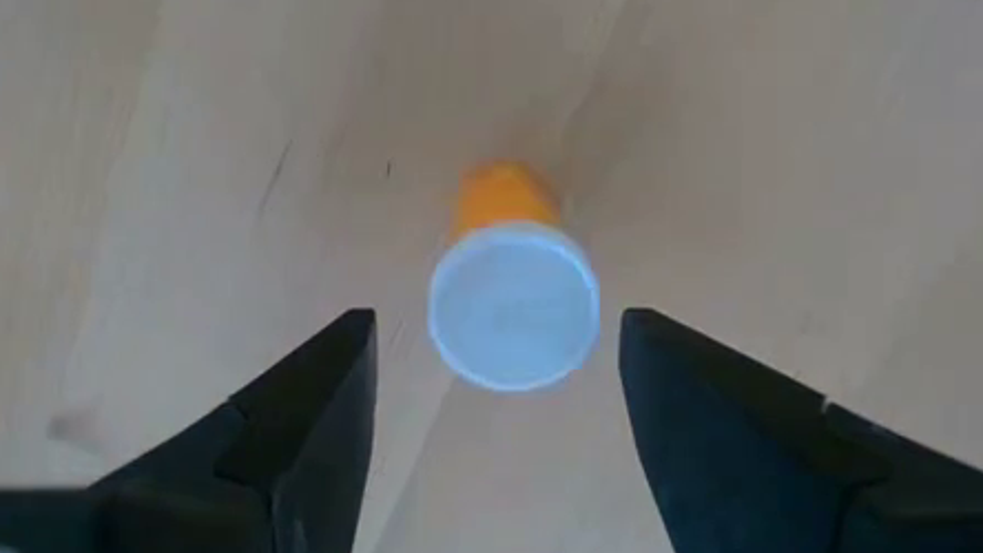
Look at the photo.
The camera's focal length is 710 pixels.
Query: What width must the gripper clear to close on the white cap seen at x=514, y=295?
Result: Approximately 2.5 cm.
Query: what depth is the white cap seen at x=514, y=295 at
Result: Approximately 10.4 cm.
